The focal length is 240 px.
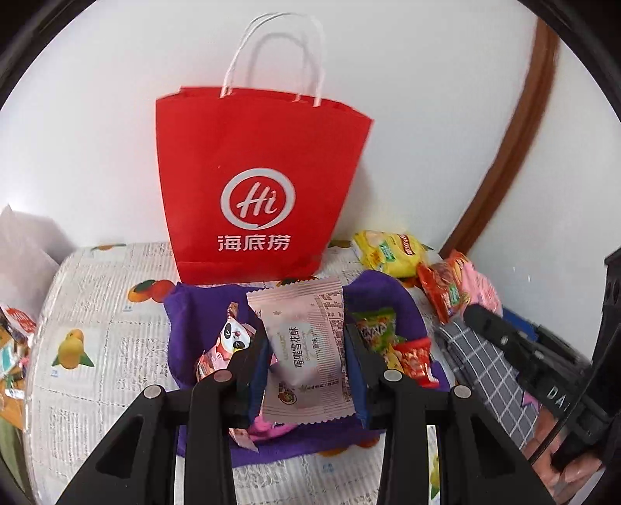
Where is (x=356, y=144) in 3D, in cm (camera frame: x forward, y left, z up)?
(23.7, -5.4, 14.0)

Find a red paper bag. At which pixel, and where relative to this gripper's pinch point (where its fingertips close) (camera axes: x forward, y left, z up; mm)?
(256, 187), offset (115, 55, 125)

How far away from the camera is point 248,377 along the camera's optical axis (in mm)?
78

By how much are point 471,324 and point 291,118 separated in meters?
0.232

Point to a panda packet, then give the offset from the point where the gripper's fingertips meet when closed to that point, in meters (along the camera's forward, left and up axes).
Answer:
(229,342), offset (0.099, 0.080, -0.040)

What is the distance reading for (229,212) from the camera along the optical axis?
0.261 metres

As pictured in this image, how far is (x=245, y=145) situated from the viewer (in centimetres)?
20.7

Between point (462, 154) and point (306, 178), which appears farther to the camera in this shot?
point (462, 154)

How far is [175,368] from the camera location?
211mm

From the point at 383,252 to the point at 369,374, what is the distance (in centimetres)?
36.7

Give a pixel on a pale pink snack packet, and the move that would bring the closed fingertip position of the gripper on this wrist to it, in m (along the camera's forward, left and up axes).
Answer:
(307,350), offset (-0.025, 0.000, -0.002)

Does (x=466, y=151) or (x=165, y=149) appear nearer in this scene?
(x=165, y=149)

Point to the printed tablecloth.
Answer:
(97,311)

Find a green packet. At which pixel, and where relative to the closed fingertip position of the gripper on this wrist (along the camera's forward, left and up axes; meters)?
[375,330], offset (0.178, -0.092, -0.048)

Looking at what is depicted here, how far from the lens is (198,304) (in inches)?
11.31

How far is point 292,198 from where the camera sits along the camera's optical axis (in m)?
0.269

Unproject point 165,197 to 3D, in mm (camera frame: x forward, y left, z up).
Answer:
(223, 158, 80)

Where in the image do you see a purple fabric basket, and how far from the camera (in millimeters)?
(183, 311), 267 millimeters

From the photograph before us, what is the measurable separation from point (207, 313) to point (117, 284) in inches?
7.23

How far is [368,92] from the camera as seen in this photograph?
28.7 cm

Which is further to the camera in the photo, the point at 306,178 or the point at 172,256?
the point at 172,256

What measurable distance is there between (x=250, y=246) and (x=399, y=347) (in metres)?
0.243

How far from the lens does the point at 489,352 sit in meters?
0.335
